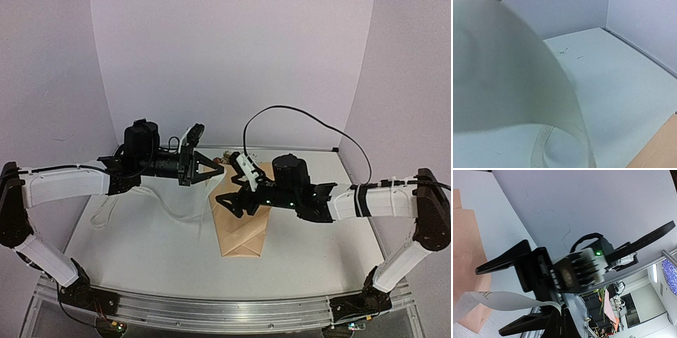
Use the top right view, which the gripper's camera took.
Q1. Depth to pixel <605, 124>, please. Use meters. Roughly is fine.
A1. 0.40 m

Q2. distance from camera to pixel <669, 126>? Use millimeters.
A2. 363 mm

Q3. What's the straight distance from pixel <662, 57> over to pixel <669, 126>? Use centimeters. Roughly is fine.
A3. 33 cm

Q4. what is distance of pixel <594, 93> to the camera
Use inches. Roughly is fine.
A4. 19 in

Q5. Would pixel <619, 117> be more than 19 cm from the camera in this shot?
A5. Yes

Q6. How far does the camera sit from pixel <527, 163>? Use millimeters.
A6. 332 mm

